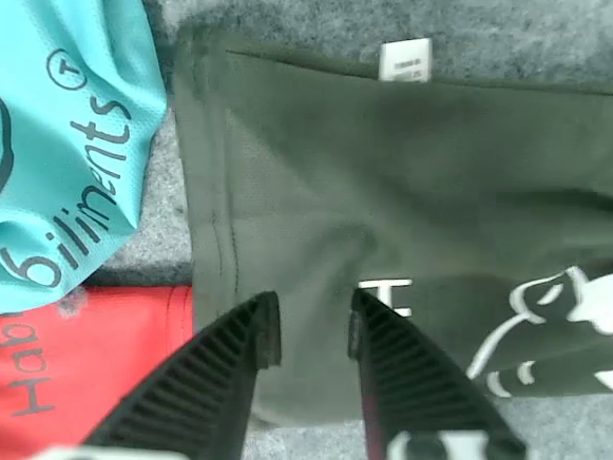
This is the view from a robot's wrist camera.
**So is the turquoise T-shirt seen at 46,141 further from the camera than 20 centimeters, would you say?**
no

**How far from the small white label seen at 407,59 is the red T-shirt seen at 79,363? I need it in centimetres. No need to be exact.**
17 centimeters

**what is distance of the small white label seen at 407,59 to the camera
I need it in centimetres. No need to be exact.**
17 centimeters

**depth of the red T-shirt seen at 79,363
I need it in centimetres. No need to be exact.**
19 centimeters

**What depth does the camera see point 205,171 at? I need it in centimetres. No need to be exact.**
18 centimeters

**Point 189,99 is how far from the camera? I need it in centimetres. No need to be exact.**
17 centimeters

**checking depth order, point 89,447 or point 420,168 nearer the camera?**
point 89,447

